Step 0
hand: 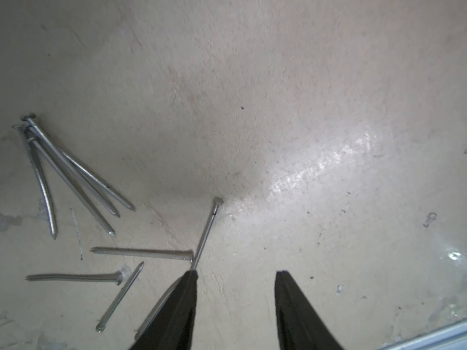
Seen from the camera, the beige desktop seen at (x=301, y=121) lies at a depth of 0.116 metres.
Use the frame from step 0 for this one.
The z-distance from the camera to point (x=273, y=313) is 0.165 metres.
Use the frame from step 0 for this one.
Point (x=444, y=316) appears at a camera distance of 0.164 metres.
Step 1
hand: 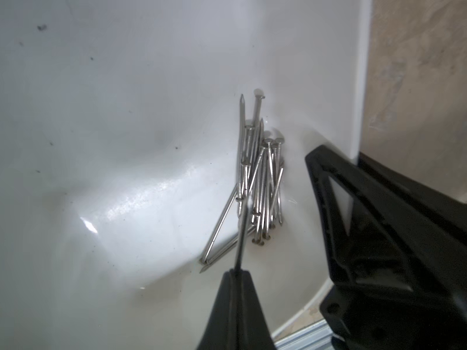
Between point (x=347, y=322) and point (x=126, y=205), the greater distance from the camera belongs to point (x=126, y=205).
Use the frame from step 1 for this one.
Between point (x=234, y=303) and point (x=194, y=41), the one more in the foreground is point (x=234, y=303).
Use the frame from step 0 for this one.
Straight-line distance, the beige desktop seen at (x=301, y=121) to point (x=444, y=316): 0.208 metres.
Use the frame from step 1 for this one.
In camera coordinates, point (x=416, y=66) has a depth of 0.164 metres.
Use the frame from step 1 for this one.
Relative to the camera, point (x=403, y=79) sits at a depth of 0.165 metres.
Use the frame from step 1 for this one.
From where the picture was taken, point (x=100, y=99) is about 0.121 metres away.
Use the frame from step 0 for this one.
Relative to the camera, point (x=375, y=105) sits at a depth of 0.112 metres.
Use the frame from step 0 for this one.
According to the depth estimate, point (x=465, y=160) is 0.121 metres from the camera.
